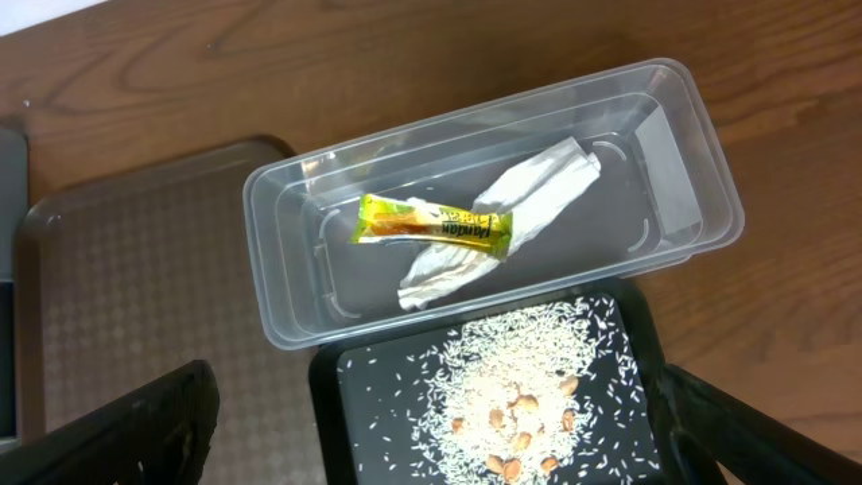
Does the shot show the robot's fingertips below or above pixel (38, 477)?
Above.
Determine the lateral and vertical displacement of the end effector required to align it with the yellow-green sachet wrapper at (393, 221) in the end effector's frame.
Left 1.2 inches and down 2.7 inches.
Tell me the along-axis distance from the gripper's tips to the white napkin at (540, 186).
Roughly 11.0 inches.
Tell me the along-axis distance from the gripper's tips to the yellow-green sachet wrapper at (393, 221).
Roughly 10.7 inches.
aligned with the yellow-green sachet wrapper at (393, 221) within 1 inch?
No.
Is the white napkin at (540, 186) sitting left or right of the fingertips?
Right.
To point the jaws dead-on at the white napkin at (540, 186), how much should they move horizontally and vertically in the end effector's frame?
Right 3.6 inches and down 1.5 inches.
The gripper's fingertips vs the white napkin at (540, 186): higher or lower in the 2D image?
Lower.
